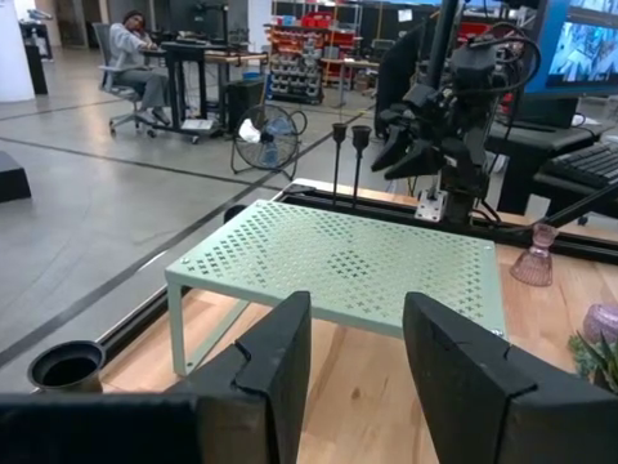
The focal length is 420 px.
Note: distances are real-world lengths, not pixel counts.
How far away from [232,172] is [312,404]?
3260mm

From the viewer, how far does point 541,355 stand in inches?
20.42

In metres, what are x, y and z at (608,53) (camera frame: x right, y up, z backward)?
(0.730, 0.435, -0.989)

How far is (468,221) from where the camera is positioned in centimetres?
82.2

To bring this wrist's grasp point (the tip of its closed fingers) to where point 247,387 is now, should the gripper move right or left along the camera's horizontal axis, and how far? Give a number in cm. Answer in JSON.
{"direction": "left", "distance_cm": 2.2}

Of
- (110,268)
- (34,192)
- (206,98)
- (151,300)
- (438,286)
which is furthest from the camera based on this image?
(206,98)

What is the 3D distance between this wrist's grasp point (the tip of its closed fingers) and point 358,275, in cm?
29.7

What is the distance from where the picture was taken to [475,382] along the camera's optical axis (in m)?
0.067

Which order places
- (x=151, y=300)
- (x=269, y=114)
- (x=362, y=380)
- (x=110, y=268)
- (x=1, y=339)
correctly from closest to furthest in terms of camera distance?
1. (x=362, y=380)
2. (x=151, y=300)
3. (x=1, y=339)
4. (x=110, y=268)
5. (x=269, y=114)

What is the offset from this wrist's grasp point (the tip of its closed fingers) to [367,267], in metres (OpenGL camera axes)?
(0.045, -0.015, -0.308)

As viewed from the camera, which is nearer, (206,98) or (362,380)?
(362,380)

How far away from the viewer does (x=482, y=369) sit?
6.5 centimetres

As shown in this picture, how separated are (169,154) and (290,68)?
181.3 cm

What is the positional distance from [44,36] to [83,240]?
4.649 metres

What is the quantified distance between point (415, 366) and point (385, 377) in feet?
1.316

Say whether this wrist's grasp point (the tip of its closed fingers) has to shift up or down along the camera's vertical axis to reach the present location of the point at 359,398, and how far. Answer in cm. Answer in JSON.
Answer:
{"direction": "down", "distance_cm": 15.7}

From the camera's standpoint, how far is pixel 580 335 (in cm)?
52.5

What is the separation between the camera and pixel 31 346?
165.8 cm

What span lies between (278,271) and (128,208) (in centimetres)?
269.0

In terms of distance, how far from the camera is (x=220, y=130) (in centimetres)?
439.2

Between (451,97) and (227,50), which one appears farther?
(227,50)

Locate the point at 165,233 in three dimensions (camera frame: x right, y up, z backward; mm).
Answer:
(-856, -12, -2513)

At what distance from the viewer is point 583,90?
0.997 metres

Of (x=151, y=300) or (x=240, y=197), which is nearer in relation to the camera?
(x=151, y=300)

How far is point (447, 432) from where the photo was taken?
79 mm

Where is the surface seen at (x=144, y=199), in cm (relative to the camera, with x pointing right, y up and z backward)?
(-114.6, 22.9, -294.6)

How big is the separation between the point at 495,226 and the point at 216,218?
214.4 centimetres
